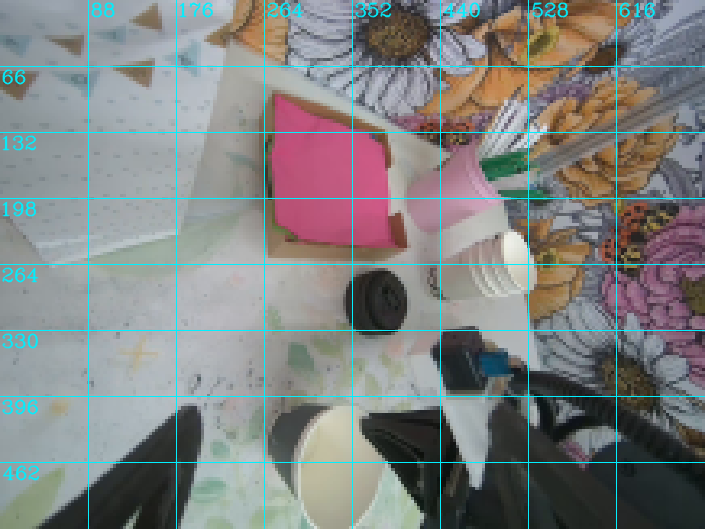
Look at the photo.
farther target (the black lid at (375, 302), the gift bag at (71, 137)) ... the black lid
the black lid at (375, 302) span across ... 96 millimeters
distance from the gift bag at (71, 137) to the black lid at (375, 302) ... 338 millimeters
